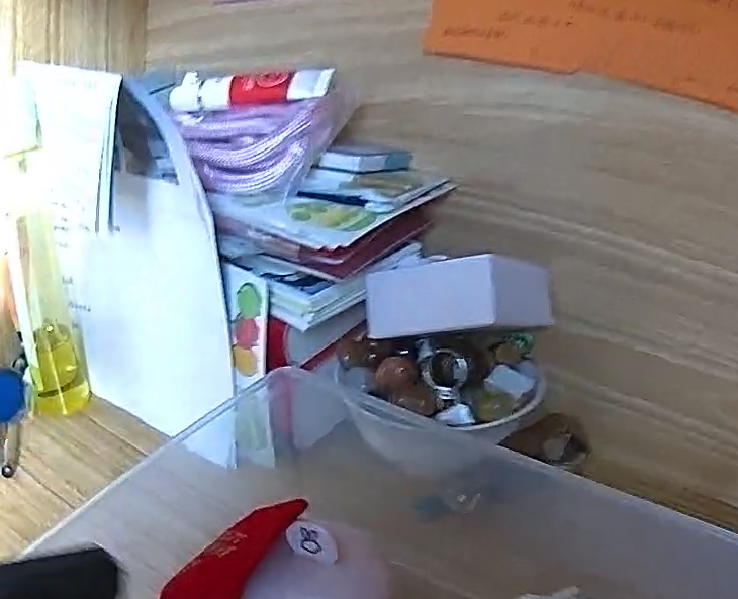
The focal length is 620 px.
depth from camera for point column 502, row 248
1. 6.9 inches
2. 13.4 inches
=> 2
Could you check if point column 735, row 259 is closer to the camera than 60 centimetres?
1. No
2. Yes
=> 2
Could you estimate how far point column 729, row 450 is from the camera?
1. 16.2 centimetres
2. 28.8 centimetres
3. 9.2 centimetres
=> 2
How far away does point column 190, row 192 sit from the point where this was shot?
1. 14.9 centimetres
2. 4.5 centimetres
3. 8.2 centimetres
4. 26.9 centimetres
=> 4
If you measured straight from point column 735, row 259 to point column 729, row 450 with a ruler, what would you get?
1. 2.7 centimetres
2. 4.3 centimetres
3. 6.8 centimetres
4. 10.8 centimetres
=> 4
